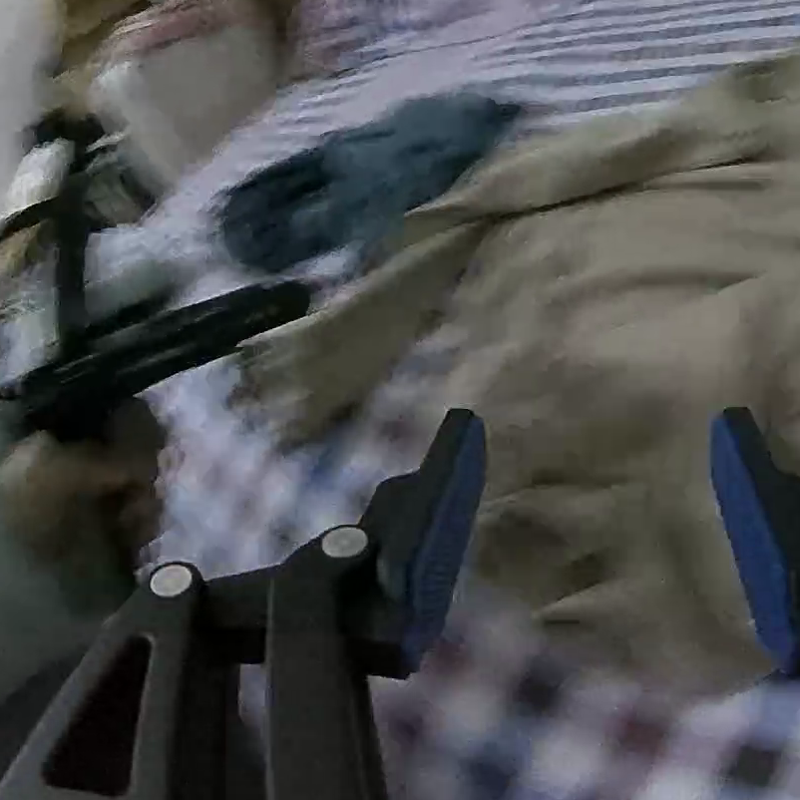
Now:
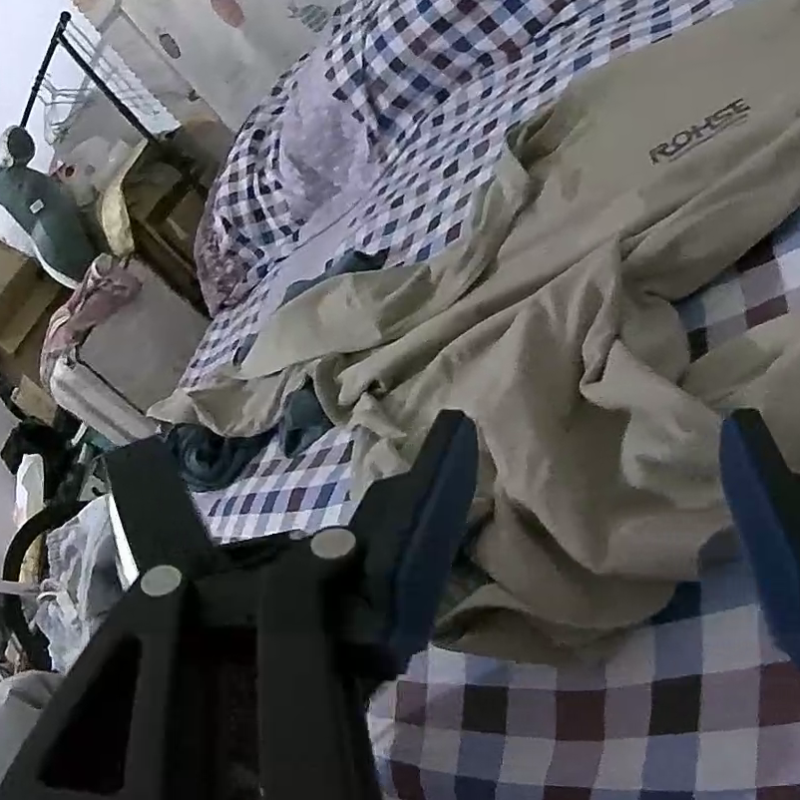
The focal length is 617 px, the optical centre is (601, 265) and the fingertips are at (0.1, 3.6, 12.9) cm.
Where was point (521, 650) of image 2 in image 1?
[601, 661]
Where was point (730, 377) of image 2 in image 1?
out of view
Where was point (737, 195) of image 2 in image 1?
out of view
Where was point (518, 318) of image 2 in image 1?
[714, 275]
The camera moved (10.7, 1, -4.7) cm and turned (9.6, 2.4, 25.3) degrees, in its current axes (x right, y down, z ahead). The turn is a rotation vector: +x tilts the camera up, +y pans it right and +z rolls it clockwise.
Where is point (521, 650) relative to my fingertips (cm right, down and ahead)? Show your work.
In image 1: (601, 661)
Lens distortion: too large to triangulate
Depth by eye ≈ 23.1 cm
Right of the camera ≈ -3.5 cm
Down from the camera ≈ 16.9 cm
Offset = (right, down, depth) - fingertips = (-3.5, 16.9, 23.1) - (0.1, 3.6, 12.9) = (-3.6, 13.3, 10.2) cm
Would the fingertips close on that exact spot? no
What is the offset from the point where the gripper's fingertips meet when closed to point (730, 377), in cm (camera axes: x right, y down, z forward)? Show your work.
In image 1: out of view, so can't triangulate
Depth by eye ≈ 27.6 cm
Right of the camera ≈ 5.9 cm
Down from the camera ≈ 5.1 cm
Offset = (right, down, depth) - fingertips = (5.9, 5.1, 27.6) - (0.1, 3.6, 12.9) = (5.8, 1.5, 14.7) cm
Would the fingertips close on that exact spot? no
